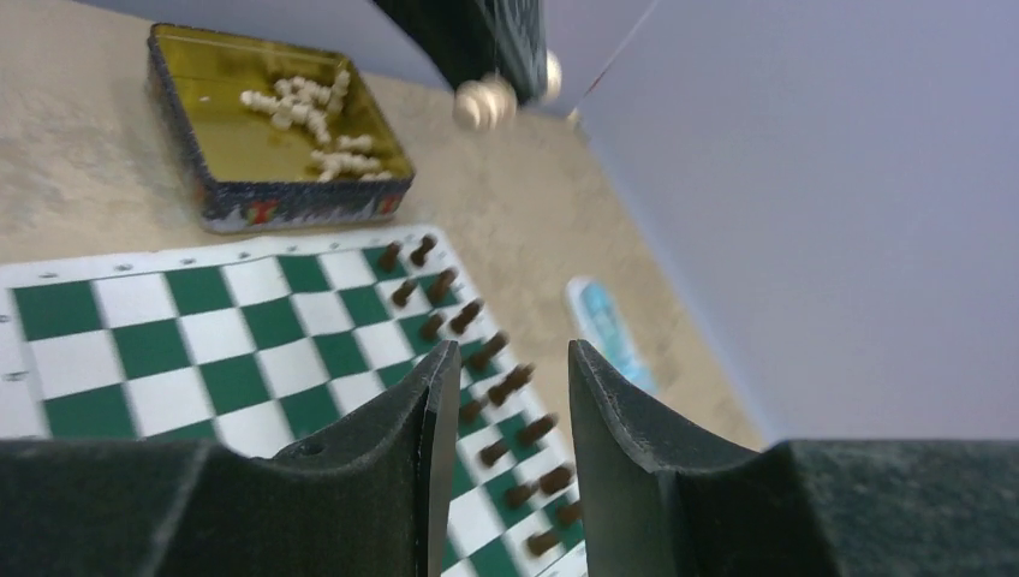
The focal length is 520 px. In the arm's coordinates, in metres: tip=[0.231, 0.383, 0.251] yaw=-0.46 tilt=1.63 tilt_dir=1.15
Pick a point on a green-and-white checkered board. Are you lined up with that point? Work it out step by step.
Green-and-white checkered board: pixel (231, 341)
Spot straight below the gripper: (301, 563)
Offset right in the picture ≈ -0.083 m
Offset up in the picture ≈ 0.125 m
Picture right, in the arm's axes = (cos(yaw), sin(yaw)) = (cos(-0.46), sin(-0.46)) = (0.896, -0.444)
Picture up, in the arm's axes = (-sin(yaw), cos(yaw)) = (0.444, 0.896)
Move = offset right × picture right + offset up × picture up = -0.083 × (0.896, -0.444) + 0.125 × (0.444, 0.896) = (-0.019, 0.149) m
New position = tip + move = (0.231, 0.383) + (-0.019, 0.149) = (0.212, 0.532) m
Distance to move = √((-0.019)² + 0.149²) = 0.150 m
Lined up (within 0.02 m)? 0.150 ≥ 0.02, so no
